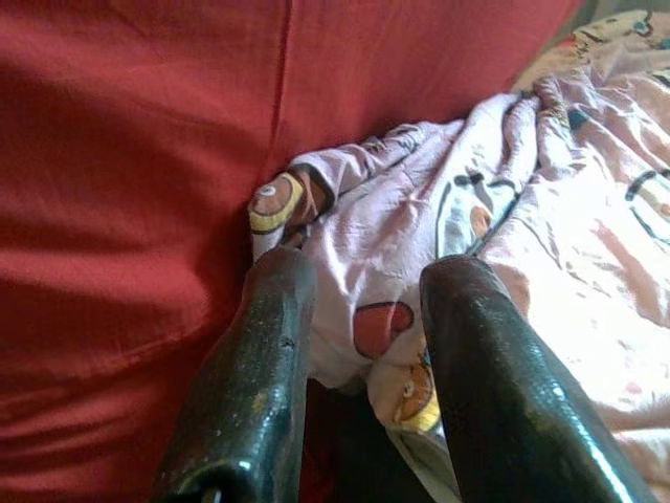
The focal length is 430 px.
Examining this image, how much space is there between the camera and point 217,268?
1.122 feet

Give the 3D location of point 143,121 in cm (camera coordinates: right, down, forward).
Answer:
(-9.7, -6.5, 21.3)

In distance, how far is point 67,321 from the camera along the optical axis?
0.253 meters

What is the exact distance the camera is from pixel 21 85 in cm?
16.4

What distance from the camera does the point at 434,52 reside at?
1.420 feet

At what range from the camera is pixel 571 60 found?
902mm

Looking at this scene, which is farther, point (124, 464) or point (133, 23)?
point (124, 464)

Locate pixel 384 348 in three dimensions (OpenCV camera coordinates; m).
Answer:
(0.042, 0.084, 0.363)

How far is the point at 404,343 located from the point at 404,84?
0.268 m

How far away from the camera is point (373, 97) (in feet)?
1.367

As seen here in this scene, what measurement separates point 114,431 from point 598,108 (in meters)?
0.785

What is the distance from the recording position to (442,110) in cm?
55.0

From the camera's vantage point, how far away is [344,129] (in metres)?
0.415

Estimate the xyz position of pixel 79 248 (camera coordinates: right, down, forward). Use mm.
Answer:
(-142, -1, 233)

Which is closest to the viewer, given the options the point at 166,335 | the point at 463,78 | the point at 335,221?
the point at 166,335

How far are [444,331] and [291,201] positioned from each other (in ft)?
0.926

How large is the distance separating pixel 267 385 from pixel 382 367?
328 millimetres

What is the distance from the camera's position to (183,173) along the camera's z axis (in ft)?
0.850

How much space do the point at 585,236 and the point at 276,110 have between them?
340 mm

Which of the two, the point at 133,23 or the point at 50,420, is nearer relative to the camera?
the point at 133,23

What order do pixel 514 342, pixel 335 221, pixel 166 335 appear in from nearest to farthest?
pixel 514 342 < pixel 166 335 < pixel 335 221

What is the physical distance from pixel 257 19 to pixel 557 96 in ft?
2.046

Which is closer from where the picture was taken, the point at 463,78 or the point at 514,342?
the point at 514,342
